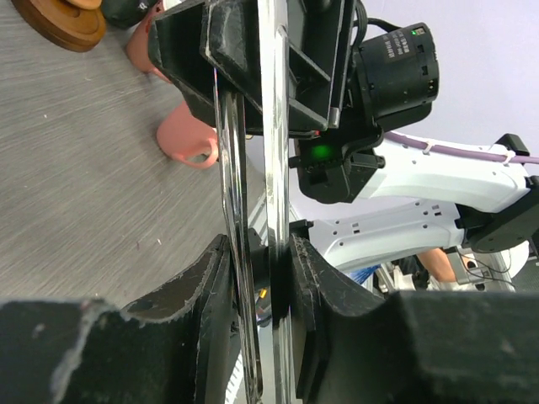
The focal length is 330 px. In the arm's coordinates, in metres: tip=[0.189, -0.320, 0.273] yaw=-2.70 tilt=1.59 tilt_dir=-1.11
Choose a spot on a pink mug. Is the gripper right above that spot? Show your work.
Pink mug: pixel (186, 138)
Going straight down, the gripper lands at: (2, 352)
Error right in the picture ≈ 0.075 m
Error up in the picture ≈ 0.302 m
Picture right, in the arm's axes = (cos(yaw), sin(yaw)) = (cos(-2.70), sin(-2.70)) = (-0.904, -0.427)
Picture up, in the arm's axes = (-sin(yaw), cos(yaw)) = (0.427, -0.904)
Move = error right * picture right + error up * picture up = 0.075 * (-0.904, -0.427) + 0.302 * (0.427, -0.904) = (0.061, -0.305) m
New position = tip + move = (0.189, -0.320) + (0.061, -0.305) = (0.250, -0.625) m
Distance to move = sqrt(0.061^2 + (-0.305)^2) = 0.311 m
Lined up (within 0.02 m)? 0.311 >= 0.02, so no
